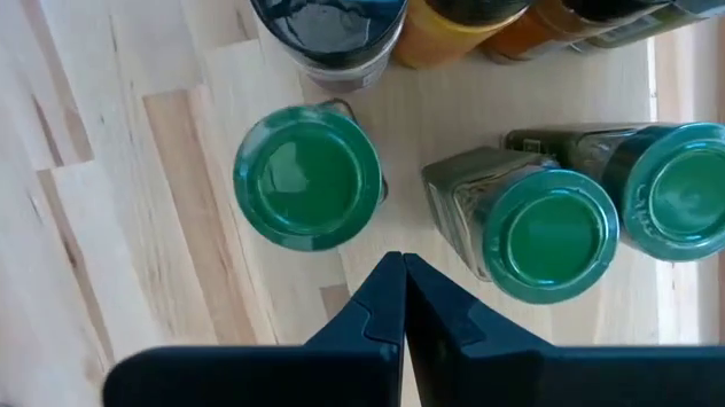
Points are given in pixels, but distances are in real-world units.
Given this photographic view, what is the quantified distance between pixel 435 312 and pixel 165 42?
258 millimetres

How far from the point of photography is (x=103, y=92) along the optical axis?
0.817 ft

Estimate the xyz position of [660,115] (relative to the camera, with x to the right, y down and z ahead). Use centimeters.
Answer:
(21.1, -6.3, 25.8)

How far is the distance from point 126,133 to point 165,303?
0.126m

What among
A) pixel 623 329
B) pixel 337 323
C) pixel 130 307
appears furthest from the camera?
pixel 130 307

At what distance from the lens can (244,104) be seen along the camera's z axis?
252mm

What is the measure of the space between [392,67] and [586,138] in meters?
0.108

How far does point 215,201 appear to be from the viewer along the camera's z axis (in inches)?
10.44

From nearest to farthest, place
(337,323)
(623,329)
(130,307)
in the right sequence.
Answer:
(337,323) → (623,329) → (130,307)

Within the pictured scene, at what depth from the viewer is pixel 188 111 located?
25.3cm

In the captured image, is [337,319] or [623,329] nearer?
[337,319]

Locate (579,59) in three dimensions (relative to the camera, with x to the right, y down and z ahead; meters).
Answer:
(0.123, -0.082, 0.207)

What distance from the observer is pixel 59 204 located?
264mm

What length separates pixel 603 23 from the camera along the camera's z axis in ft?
0.411

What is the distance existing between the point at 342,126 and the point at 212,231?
204 millimetres

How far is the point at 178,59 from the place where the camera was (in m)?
0.246

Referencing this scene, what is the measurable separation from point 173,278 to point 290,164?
0.739 ft

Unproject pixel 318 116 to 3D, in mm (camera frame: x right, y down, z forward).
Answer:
(-11, -23, 96)

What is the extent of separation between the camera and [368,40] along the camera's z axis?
0.326ft

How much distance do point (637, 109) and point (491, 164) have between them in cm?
12.8

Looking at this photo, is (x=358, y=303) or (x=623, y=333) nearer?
(x=358, y=303)

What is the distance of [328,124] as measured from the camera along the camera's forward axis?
9.6 cm
